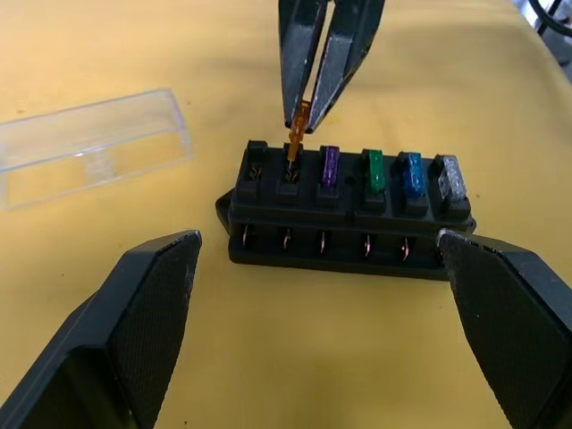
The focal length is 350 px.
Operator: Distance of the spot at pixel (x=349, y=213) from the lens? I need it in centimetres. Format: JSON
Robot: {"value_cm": 14.1}
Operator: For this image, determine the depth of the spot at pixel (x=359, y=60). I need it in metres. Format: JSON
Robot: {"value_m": 0.127}
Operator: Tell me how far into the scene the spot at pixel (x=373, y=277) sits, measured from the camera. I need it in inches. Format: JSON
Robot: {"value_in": 6.0}
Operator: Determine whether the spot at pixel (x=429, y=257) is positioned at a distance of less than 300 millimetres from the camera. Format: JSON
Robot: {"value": true}
